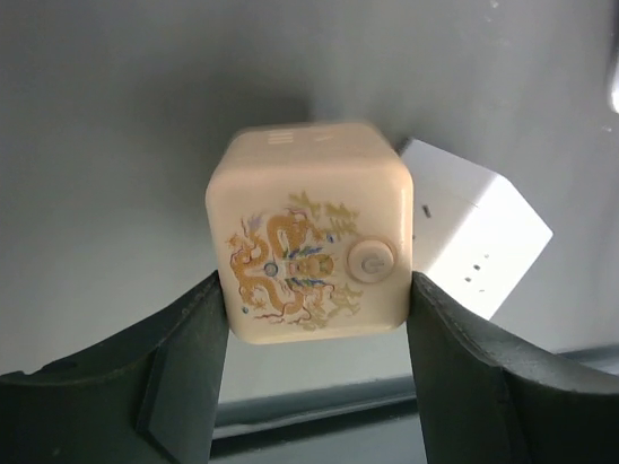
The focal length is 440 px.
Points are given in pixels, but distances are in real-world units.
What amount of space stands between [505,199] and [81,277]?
168mm

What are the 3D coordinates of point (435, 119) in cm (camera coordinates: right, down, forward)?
(6.2, -5.6, 21.6)

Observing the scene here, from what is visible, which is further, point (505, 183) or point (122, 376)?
point (505, 183)

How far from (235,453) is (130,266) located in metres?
0.145

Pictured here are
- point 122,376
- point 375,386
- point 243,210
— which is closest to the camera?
point 122,376

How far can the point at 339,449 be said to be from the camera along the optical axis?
0.304m

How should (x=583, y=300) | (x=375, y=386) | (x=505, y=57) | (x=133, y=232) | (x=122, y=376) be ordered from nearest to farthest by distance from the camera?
(x=122, y=376)
(x=133, y=232)
(x=505, y=57)
(x=375, y=386)
(x=583, y=300)

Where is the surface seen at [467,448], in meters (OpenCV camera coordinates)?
(0.031, 0.042, 0.086)

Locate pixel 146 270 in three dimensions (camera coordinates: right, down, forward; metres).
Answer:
(-0.066, 0.016, 0.179)

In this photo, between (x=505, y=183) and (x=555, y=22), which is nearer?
(x=505, y=183)

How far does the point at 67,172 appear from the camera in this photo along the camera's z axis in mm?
150

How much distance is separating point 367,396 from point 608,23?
0.270 metres

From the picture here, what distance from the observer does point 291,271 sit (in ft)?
0.404

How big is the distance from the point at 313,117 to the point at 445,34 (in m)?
0.074

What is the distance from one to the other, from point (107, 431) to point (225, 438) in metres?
0.209

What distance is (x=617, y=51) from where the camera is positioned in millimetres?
255

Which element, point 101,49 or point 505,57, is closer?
point 101,49

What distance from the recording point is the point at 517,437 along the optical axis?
0.064 metres

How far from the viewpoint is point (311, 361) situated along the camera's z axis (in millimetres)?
251

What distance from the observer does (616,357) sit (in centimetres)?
47.8

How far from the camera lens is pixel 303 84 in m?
0.176

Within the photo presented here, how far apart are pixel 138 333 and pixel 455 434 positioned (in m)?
0.070

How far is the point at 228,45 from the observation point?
0.514ft
